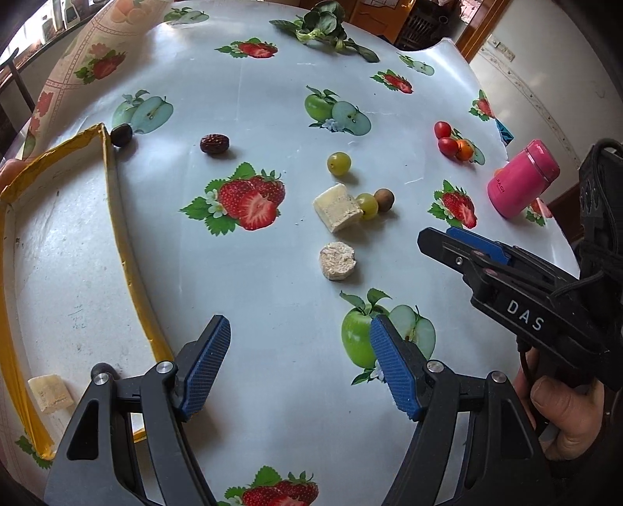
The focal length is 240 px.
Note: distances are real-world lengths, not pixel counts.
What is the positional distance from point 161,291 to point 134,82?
0.302 metres

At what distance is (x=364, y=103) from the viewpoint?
0.286 metres

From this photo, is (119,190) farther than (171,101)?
No

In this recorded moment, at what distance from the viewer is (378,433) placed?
147 mm

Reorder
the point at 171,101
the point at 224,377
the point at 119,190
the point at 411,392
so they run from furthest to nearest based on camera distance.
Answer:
the point at 171,101 → the point at 119,190 → the point at 224,377 → the point at 411,392

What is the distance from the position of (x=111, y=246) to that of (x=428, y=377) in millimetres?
235

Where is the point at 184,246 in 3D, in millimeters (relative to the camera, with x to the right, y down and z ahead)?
(-95, -8, 183)

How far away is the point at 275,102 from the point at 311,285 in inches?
8.77

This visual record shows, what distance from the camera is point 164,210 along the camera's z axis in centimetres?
18.9

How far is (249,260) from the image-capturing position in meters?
0.189

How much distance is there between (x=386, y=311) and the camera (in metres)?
0.190

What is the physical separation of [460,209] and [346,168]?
0.162 metres

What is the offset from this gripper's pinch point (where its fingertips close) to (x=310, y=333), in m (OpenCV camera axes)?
(0.009, 0.024, 0.045)

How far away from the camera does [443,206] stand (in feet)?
0.818

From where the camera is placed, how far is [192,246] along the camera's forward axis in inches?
7.25

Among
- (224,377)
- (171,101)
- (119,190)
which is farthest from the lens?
(171,101)

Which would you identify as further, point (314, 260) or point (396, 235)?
point (396, 235)

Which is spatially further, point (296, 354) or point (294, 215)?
point (294, 215)

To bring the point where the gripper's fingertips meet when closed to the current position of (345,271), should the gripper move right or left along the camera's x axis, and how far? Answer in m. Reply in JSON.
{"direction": "right", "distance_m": 0.036}

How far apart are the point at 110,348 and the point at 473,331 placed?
337mm

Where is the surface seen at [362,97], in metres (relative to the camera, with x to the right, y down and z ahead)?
(0.094, -0.235, 0.290)

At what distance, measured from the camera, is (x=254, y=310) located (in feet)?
0.577

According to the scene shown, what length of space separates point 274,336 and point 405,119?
348 mm

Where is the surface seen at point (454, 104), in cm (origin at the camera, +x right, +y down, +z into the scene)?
(33.3, -32.5, 35.6)

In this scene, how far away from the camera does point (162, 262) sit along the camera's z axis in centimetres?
17.4

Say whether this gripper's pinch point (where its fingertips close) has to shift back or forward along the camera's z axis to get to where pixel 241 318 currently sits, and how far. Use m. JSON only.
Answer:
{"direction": "forward", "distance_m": 0.041}

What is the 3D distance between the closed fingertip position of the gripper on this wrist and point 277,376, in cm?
6.1
